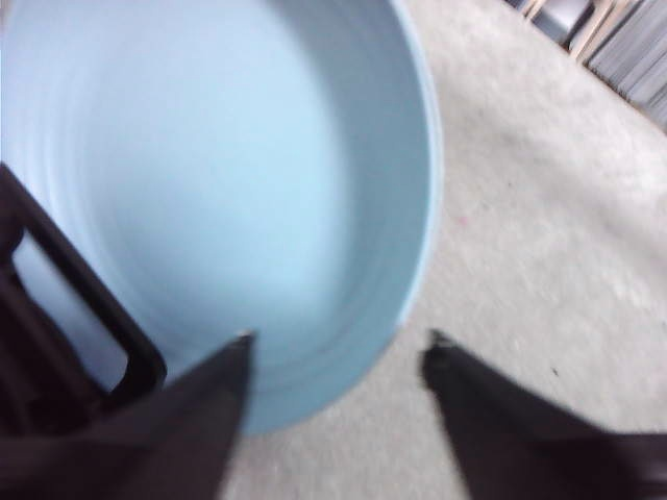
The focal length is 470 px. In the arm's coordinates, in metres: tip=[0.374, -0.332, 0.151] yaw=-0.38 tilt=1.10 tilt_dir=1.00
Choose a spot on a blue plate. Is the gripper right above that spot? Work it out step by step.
Blue plate: at (219, 178)
Going straight down, the gripper lands at: (295, 427)
Error right in the image ≈ -0.042 m
Error up in the image ≈ 0.095 m
Image right, in the arm's axes = (cos(yaw), sin(yaw)) = (cos(-0.38), sin(-0.38)) = (0.929, -0.371)
Image up, in the arm's axes = (-sin(yaw), cos(yaw)) = (0.371, 0.929)
Move = error right * image right + error up * image up = -0.042 * (0.929, -0.371) + 0.095 * (0.371, 0.929) = (-0.004, 0.104) m
Target = tip + move = (0.374, -0.332) + (-0.004, 0.104) = (0.370, -0.228) m
Distance to move = sqrt((-0.004)^2 + 0.104^2) = 0.104 m
Lined up (within 0.02 m)? 0.104 >= 0.02, so no
